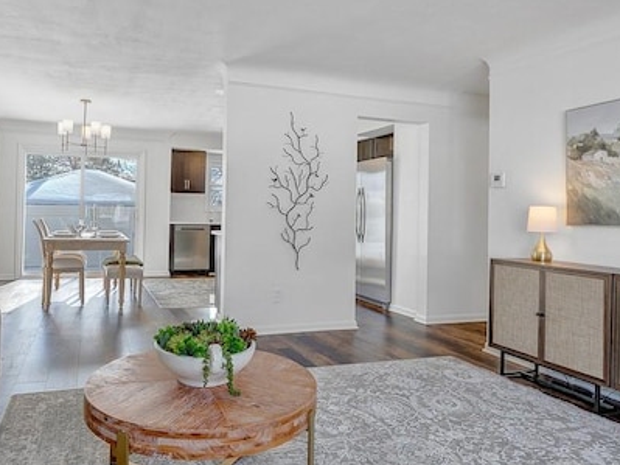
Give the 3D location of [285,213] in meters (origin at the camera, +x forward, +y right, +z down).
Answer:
(4.48, -0.25, -0.18)

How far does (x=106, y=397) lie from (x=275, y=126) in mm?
3287

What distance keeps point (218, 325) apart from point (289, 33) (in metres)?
2.50

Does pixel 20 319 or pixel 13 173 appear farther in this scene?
pixel 13 173

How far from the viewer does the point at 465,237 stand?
5.36 metres

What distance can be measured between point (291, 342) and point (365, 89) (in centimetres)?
254

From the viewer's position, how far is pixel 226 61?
4.05m

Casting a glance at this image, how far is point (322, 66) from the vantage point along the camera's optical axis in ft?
13.9

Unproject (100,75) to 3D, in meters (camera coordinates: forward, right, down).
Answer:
(4.43, -2.05, -1.54)

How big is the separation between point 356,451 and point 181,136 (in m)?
6.50

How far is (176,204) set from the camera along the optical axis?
8233 millimetres

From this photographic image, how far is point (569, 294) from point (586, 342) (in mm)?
289

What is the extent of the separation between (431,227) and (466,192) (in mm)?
573

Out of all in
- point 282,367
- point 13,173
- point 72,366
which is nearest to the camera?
point 282,367

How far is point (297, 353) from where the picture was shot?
3820 millimetres

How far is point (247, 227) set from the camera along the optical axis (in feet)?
14.2

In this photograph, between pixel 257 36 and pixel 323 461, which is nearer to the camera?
pixel 323 461

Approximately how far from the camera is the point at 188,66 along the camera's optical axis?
4.19 metres

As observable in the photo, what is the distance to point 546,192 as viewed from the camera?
3.87 metres

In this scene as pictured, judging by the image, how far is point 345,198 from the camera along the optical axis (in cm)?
474

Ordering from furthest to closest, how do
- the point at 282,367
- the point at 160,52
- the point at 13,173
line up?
the point at 13,173
the point at 160,52
the point at 282,367

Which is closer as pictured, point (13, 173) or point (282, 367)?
point (282, 367)

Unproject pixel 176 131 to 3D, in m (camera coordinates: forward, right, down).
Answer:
(7.56, -2.18, -1.64)
